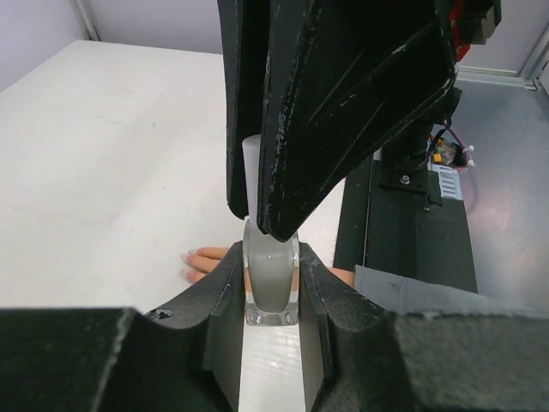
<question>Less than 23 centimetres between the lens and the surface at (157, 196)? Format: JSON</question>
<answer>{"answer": false}</answer>
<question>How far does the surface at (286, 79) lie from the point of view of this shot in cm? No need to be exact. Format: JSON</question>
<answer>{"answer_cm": 9}</answer>
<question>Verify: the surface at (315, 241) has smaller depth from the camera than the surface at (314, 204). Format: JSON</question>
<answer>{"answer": false}</answer>
